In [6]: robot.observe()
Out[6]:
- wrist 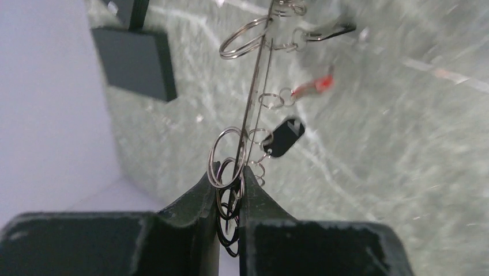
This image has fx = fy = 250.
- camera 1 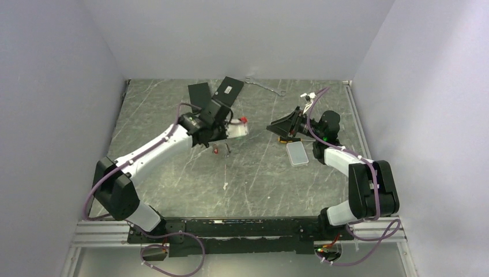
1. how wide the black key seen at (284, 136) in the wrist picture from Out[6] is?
3.1 centimeters
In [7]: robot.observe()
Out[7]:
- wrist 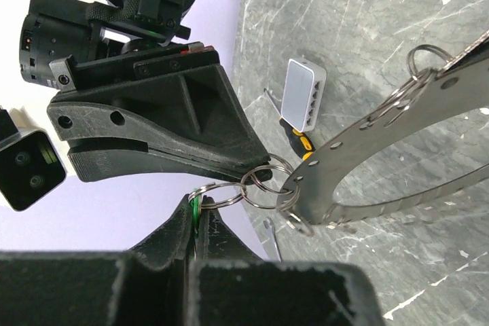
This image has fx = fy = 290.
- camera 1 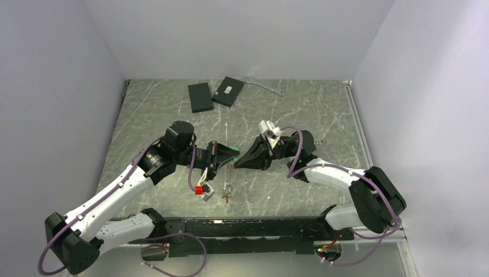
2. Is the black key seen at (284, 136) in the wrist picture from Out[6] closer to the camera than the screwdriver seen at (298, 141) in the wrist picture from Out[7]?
yes
